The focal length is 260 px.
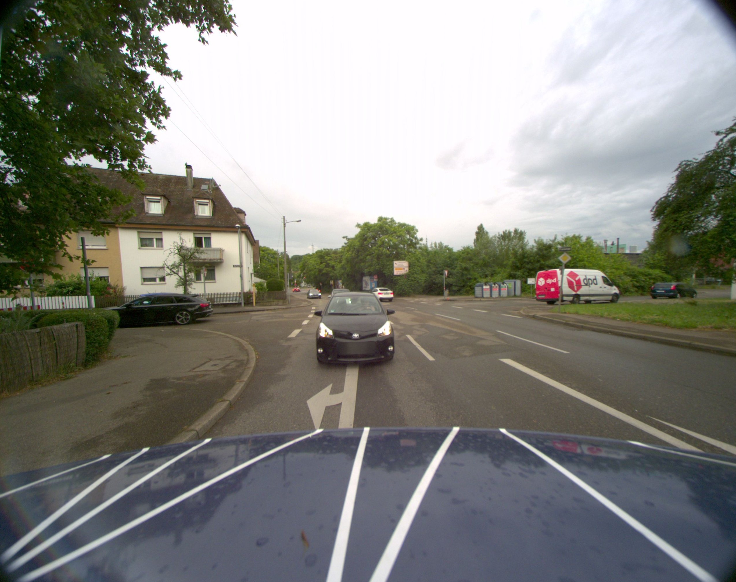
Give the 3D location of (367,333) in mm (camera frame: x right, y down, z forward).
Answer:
(-5, 838, 5138)

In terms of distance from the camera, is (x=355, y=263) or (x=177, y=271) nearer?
(x=177, y=271)

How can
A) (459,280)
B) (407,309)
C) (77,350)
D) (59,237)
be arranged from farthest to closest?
1. (459,280)
2. (407,309)
3. (59,237)
4. (77,350)

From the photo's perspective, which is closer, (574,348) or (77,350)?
(77,350)

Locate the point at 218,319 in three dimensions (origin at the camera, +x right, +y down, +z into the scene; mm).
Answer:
(-8283, 1621, 14681)

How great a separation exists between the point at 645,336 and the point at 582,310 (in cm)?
705

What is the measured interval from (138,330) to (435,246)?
1899 inches

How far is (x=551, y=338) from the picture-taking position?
8.42m

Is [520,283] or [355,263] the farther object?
[355,263]

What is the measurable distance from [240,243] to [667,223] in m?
27.1

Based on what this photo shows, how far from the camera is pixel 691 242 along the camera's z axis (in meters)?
10.8

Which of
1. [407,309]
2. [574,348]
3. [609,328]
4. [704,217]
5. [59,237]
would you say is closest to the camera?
[59,237]

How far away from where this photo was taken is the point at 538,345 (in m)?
7.50

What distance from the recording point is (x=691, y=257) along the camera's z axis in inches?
423

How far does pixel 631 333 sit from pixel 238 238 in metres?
25.7

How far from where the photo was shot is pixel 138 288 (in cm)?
2130

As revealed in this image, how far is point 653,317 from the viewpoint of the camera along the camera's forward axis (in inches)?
403

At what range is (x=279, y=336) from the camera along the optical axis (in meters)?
9.50

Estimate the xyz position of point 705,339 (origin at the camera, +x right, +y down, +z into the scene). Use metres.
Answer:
(9.10, 1.30, 7.13)

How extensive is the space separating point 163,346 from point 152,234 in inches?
759

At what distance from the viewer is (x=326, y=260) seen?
70.6 meters

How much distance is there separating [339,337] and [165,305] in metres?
11.1

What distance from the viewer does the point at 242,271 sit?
77.9 ft
